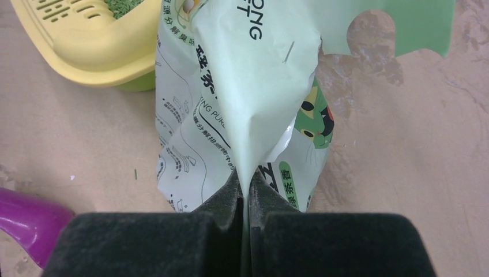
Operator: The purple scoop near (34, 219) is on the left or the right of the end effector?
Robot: left
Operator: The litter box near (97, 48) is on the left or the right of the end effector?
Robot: left
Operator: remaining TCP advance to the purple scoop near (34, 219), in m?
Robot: About 0.011 meters, forward only.
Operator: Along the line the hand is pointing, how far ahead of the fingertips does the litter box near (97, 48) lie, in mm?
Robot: About 118 millimeters, forward only.
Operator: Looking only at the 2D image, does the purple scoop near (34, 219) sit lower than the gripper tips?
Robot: Yes.
